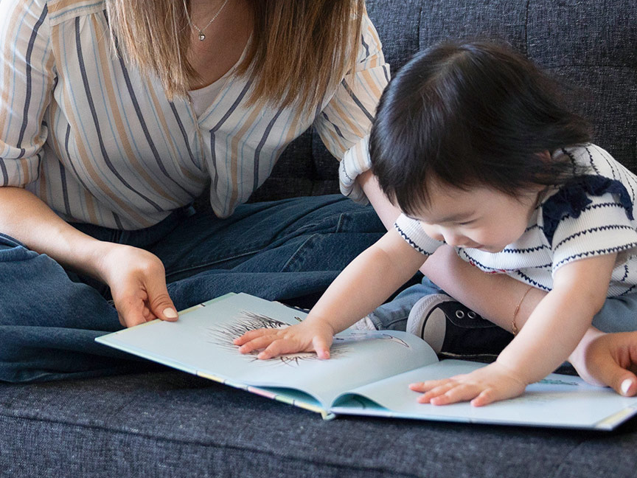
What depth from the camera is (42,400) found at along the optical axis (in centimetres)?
110

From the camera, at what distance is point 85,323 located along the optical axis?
4.01 feet

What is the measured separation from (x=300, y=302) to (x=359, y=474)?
456 millimetres

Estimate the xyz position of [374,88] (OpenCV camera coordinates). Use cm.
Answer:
(6, -17, 144)

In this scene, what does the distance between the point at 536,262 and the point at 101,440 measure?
0.43 metres

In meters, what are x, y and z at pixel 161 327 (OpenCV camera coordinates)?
(-0.14, 0.08, 1.14)

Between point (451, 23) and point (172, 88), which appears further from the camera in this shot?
point (451, 23)

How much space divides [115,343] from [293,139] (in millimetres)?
467

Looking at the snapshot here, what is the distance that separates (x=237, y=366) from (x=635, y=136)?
66 cm

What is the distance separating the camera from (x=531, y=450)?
91cm

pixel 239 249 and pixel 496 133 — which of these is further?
pixel 239 249

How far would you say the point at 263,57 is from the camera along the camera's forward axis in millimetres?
1384

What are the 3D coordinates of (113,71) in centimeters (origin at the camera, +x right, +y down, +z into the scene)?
(-22, -18, 135)

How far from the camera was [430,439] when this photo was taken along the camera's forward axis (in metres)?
0.94

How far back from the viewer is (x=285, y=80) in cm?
138

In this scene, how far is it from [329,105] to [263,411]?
511mm

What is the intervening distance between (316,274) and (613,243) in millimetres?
364

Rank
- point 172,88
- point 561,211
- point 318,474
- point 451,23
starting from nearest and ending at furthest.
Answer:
1. point 318,474
2. point 561,211
3. point 172,88
4. point 451,23

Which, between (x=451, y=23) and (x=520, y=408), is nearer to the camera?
(x=520, y=408)

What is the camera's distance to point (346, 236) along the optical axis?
4.77 ft

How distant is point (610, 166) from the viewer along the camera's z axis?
1207mm

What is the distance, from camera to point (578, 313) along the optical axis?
107 cm

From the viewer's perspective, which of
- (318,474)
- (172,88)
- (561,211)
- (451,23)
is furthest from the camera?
(451,23)
